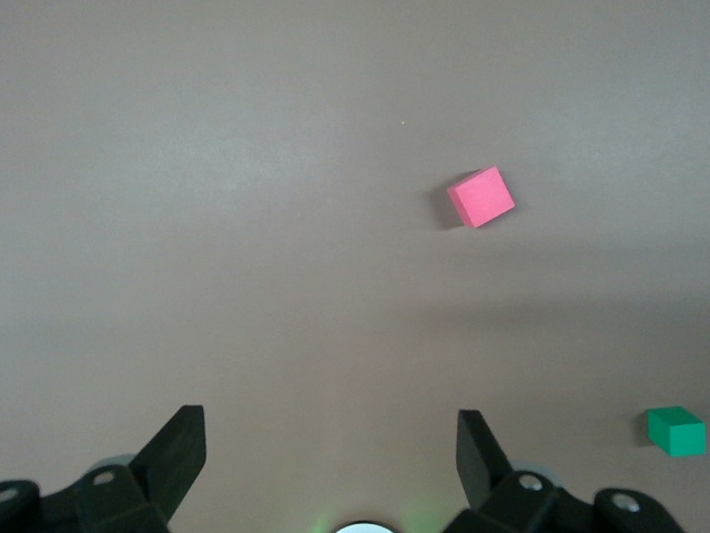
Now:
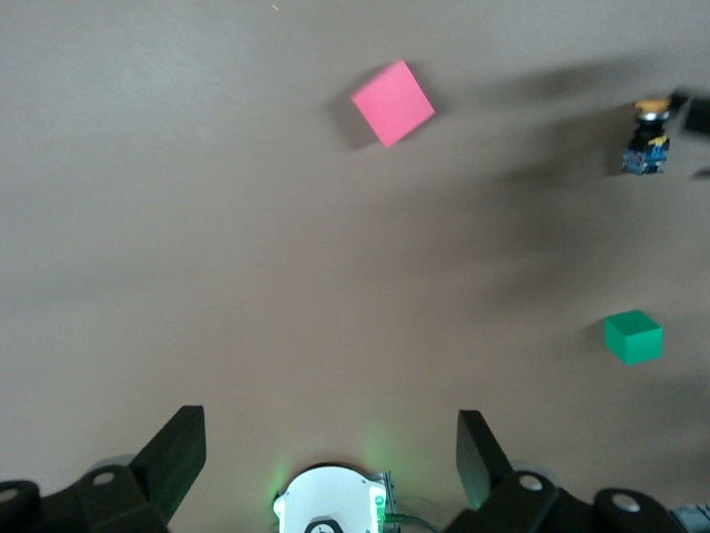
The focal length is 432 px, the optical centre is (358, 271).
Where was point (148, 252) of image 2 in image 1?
[261, 288]
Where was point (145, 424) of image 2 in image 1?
[212, 448]
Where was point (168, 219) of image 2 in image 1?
[285, 263]
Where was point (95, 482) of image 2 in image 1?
on the gripper
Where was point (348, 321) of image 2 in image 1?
[414, 375]
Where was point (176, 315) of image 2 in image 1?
[269, 346]
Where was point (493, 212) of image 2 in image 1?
[550, 296]
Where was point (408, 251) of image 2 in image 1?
[475, 319]
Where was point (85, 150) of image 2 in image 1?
[238, 201]
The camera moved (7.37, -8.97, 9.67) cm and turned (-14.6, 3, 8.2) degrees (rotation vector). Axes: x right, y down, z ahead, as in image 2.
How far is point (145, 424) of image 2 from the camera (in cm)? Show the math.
Match in image 1: (212, 448)
Lens distortion: small
Corrected for the turn = (212, 448) rotated by (14.6, -3, -8.2) degrees = (216, 350)
Shift in y = 350 - 424 = -74 px
Pixels from centre = 350 - 271 = 79 px
Depth = (focal length * move down - pixels from centre * move ahead) / shift = (432 * (-8.97) - 79 * 9.67) / (-74) = (-3875.04 - 763.93) / (-74) = -4638.97 / (-74) = 62.7 cm
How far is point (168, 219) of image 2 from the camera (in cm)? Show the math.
Match in image 1: (285, 263)
Lens distortion: small
Corrected for the turn = (285, 263) rotated by (14.6, -3, -8.2) degrees = (250, 162)
Shift in x = 250 - 168 = 82 px
Pixels from centre = 250 - 358 = -108 px
Depth = (focal length * move right - pixels from centre * move ahead) / shift = (432 * 7.37 - (-108) * 9.67) / 82 = (3183.84 - (-1044.36)) / 82 = 4228.2 / 82 = 51.6 cm
